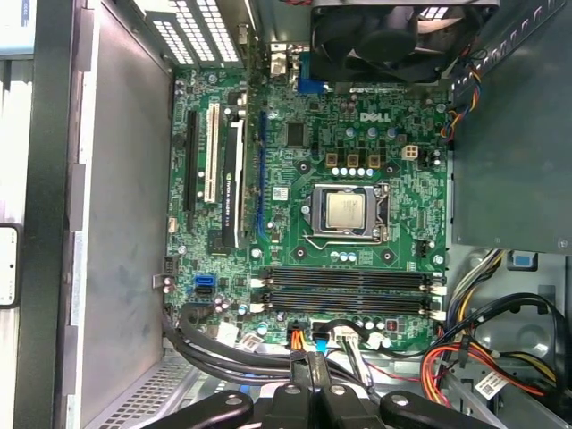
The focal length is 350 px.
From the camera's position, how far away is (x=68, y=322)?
16.4cm

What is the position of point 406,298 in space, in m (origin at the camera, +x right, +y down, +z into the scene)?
(0.102, 0.067, 0.300)

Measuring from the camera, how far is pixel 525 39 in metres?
0.213

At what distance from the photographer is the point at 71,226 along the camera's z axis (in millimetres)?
165

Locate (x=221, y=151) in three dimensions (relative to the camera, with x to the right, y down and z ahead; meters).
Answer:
(-0.057, -0.059, 0.311)

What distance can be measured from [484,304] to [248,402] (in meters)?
0.276

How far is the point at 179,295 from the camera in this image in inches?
12.36

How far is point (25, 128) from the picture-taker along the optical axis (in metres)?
0.347

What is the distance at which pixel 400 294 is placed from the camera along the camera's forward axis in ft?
0.991

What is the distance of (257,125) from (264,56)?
0.061 m

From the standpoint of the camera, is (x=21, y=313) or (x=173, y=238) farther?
(x=173, y=238)

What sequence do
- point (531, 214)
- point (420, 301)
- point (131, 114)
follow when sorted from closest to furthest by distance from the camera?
point (531, 214)
point (131, 114)
point (420, 301)

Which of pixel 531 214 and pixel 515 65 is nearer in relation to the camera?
pixel 531 214

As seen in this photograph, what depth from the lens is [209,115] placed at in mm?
306

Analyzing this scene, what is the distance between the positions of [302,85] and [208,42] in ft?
0.278

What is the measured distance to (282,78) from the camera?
0.310m

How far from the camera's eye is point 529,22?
0.685 feet

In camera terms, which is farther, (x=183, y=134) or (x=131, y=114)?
(x=183, y=134)

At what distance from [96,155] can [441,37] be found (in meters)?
0.222

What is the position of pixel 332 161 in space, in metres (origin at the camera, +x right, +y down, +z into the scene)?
(0.040, -0.050, 0.306)

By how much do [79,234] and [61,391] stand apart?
73 millimetres

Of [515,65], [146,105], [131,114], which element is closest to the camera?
[515,65]

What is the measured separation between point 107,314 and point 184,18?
20.8cm
